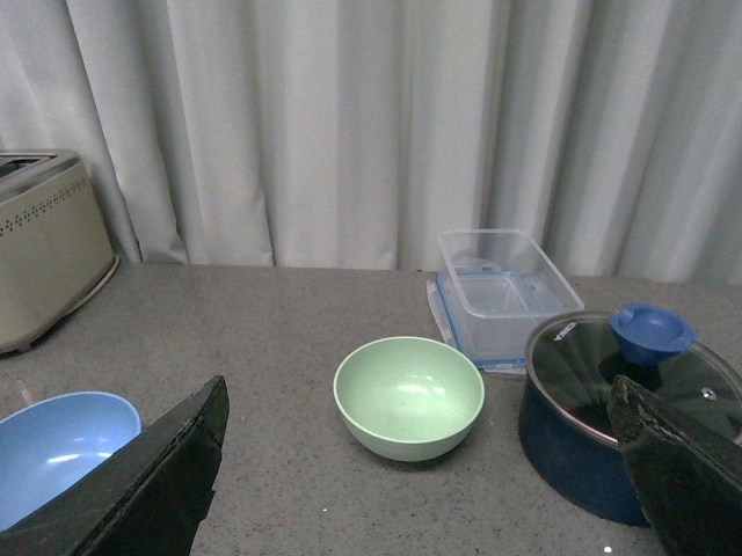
Q1. Distance check: which is farther from the gripper's fingertips, the pot at 577,417 or the green bowl at 408,393?
A1. green bowl

Q2. In terms of the image's left and right, which way does the green bowl at 408,393 go to reach the blue bowl at 58,439?
A2. left

Q3. Suppose the gripper extends 40 centimeters forward. Do the fingertips end up short of the point level with the blue bowl at 58,439? Yes or no?
A3. No.

